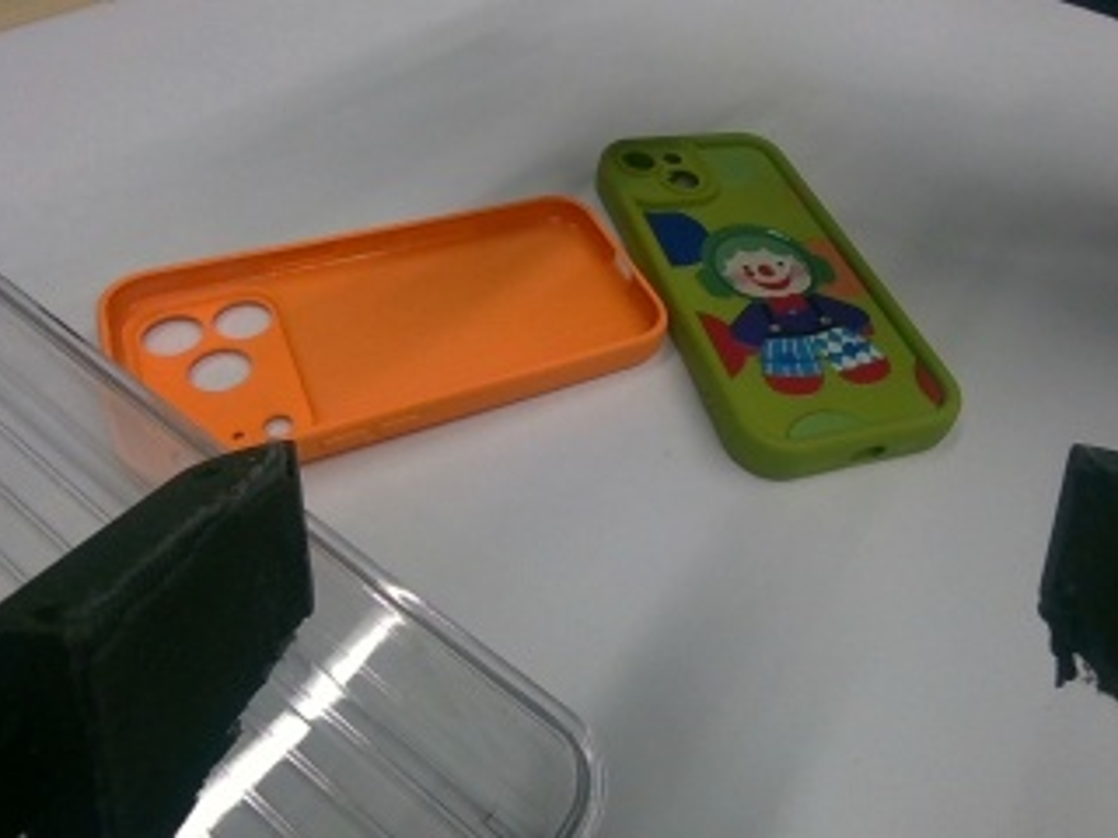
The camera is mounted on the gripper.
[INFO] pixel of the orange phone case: (382, 322)
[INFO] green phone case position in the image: (777, 298)
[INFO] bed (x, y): Not in this picture.
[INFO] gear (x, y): Can't see any gear.
